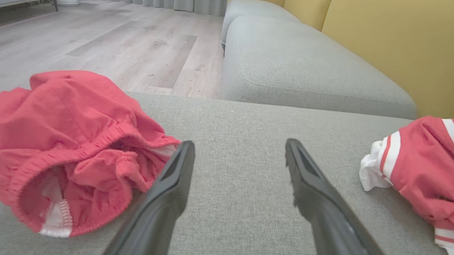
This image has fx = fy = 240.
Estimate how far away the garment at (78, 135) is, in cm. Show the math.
Actual size ~ 13.4 cm
Endpoints: (10, 206), (121, 91)
Size in pixels = sqrt((121 - 10)**2 + (206 - 91)**2) = 160 px
Depth = focal length * actual size / size in pixels = 240 * 13.4 / 160 = 20.1 cm
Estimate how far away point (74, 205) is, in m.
0.189
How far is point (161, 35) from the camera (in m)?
2.115
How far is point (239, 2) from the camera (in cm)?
222.7
